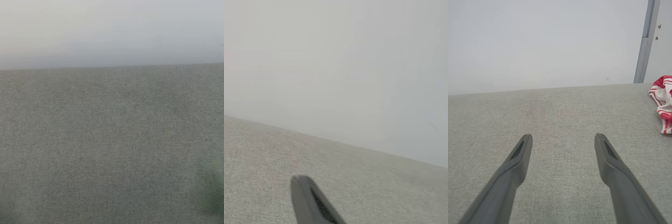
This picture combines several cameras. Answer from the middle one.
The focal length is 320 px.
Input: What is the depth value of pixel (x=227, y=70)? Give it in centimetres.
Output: 60.3
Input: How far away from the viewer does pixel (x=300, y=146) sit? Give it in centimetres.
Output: 44.9
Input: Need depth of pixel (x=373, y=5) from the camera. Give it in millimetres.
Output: 630
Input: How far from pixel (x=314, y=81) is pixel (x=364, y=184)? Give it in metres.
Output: 0.305
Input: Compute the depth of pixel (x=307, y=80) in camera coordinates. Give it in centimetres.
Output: 66.0
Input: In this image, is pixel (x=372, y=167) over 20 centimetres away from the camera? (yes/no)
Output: yes
